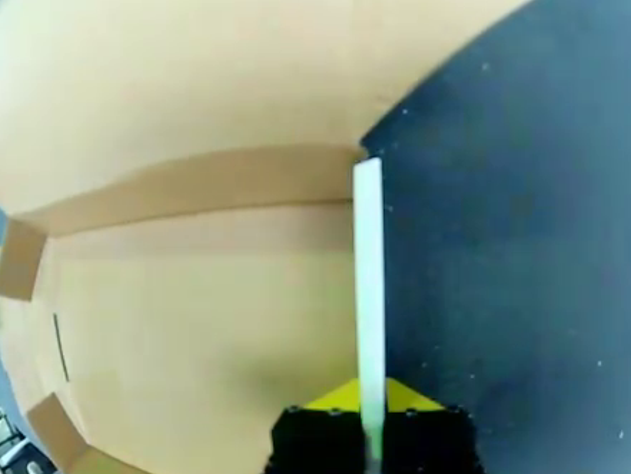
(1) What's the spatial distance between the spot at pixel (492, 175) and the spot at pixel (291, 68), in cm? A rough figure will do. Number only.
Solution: 9
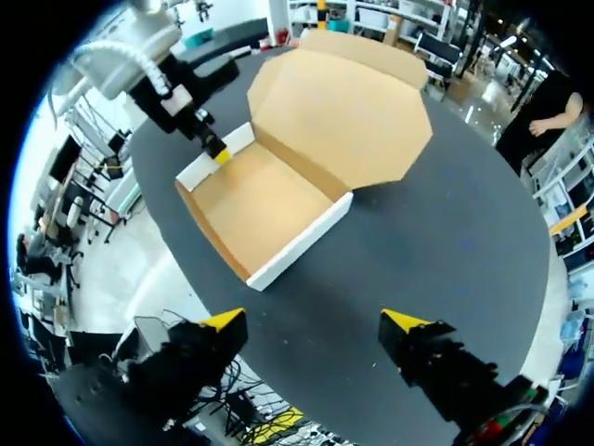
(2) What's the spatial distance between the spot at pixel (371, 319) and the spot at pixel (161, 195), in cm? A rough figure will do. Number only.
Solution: 37
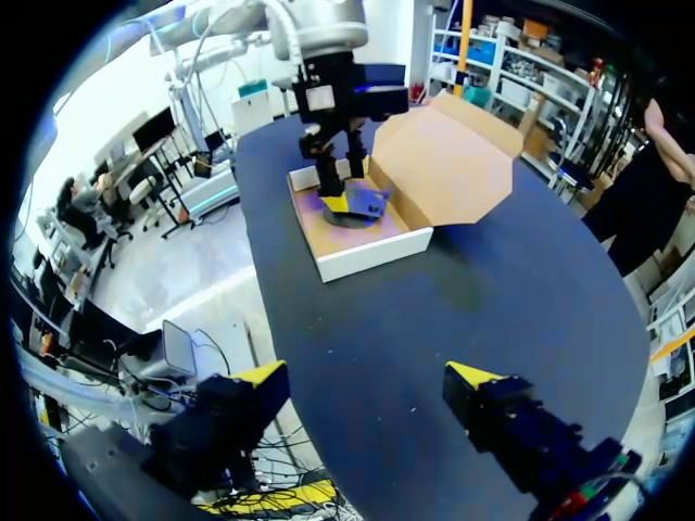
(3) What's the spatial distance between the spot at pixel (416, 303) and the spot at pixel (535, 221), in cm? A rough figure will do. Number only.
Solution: 32
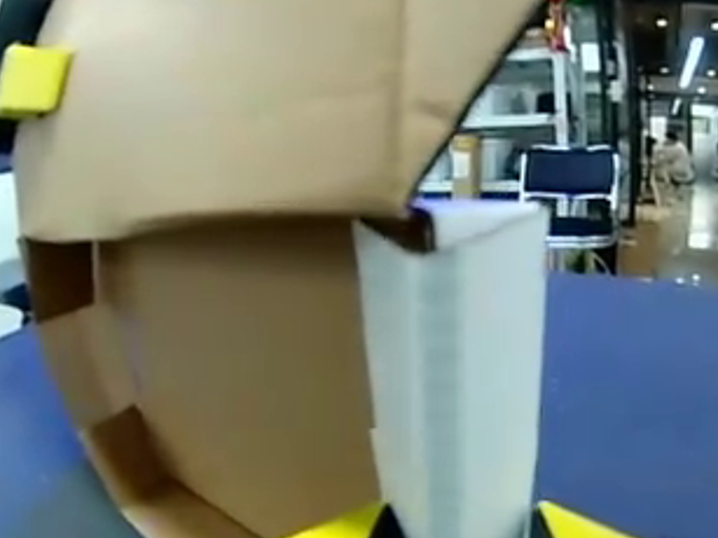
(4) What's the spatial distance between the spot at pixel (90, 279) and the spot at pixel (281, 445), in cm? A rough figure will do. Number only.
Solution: 14
